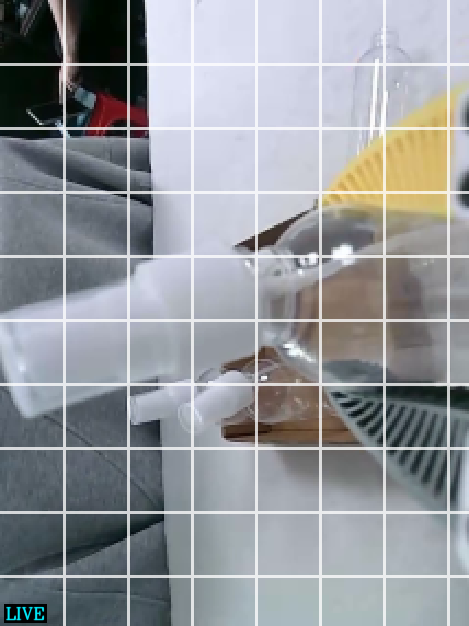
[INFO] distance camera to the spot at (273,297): 8.6 centimetres
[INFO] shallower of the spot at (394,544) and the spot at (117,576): the spot at (394,544)
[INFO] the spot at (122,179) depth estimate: 58.2 centimetres
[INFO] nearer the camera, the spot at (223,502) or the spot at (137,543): the spot at (223,502)
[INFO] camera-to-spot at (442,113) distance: 7.7 centimetres
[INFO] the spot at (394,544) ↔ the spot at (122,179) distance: 50.5 centimetres
